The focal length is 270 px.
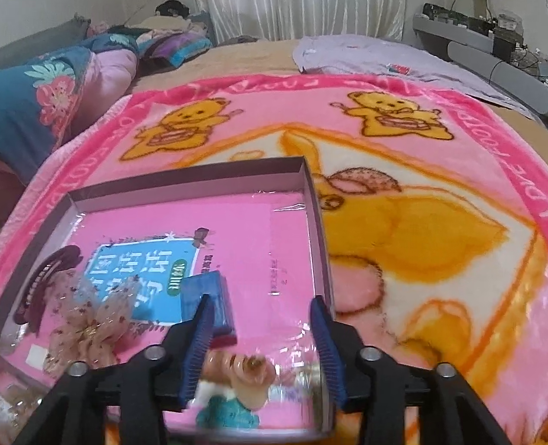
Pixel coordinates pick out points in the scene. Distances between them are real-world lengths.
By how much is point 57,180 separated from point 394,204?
54.1cm

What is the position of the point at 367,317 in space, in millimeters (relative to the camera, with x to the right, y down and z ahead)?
(66, 65, 168)

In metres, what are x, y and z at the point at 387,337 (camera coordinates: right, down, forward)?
(0.078, 0.076, 0.155)

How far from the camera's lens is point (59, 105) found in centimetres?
37.1

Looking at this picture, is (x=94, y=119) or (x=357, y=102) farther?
(x=94, y=119)

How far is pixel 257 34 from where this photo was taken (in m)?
2.074

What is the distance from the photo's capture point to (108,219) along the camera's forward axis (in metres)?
0.270

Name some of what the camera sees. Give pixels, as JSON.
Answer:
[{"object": "small blue box", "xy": [198, 287]}]

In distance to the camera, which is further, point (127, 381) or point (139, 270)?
point (139, 270)

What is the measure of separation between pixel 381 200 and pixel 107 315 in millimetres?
257

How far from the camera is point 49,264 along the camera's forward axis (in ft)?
0.625

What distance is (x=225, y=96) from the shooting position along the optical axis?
505 mm

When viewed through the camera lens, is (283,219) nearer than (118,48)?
Yes

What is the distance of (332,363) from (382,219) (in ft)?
0.594

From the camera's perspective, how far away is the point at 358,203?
0.820 feet

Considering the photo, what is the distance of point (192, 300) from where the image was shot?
0.514 feet

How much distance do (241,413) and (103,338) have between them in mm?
103

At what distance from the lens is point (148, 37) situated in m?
1.307
